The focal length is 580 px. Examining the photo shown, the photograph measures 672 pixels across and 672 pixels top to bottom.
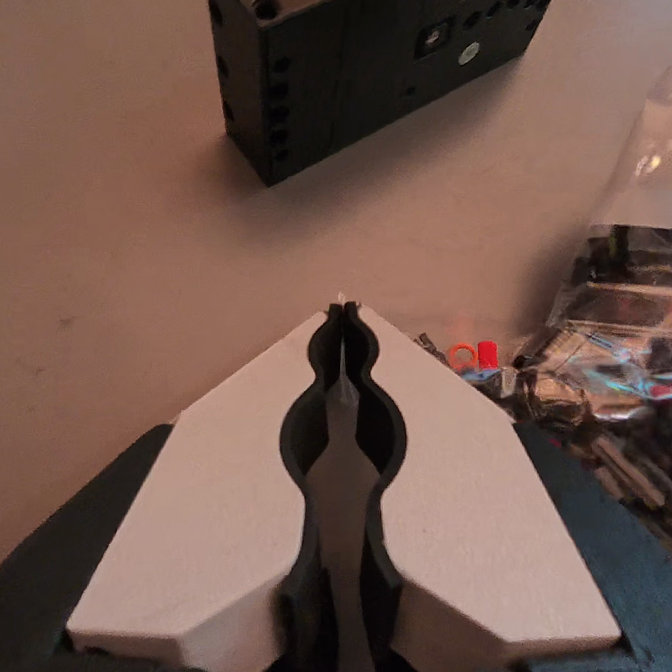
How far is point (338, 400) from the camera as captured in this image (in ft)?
0.52

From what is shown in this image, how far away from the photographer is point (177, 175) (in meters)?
0.18

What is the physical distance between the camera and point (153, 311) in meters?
0.16

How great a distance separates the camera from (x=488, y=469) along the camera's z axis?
85 millimetres

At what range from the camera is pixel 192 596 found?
6.6 centimetres

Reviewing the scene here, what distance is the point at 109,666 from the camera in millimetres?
59

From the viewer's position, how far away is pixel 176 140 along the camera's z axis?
0.596ft

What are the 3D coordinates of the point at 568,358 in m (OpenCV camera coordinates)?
(0.059, 0.007, 0.145)

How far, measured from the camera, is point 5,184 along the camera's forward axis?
0.17m

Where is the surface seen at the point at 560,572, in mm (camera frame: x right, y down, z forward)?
(27, 30, 68)

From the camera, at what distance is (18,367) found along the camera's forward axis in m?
0.15
